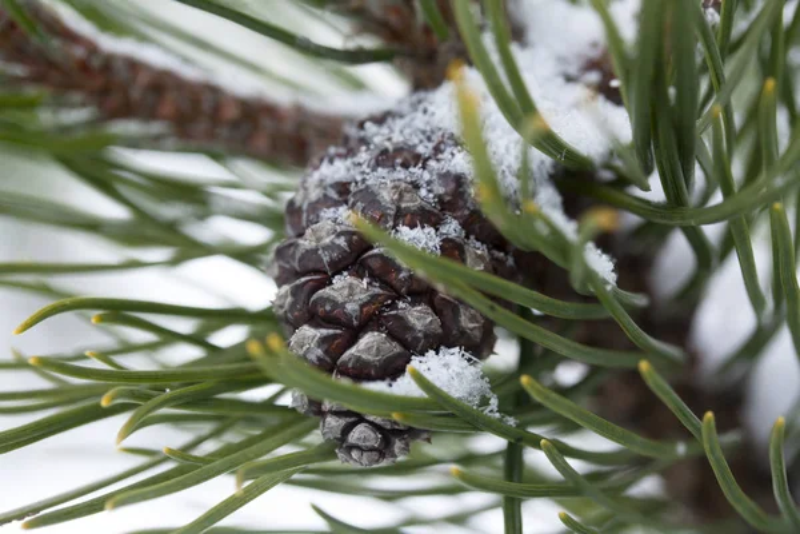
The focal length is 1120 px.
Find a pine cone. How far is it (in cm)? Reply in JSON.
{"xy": [370, 283], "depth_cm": 14.2}
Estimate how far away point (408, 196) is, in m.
0.146
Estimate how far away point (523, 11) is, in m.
0.179
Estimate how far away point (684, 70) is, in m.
0.120
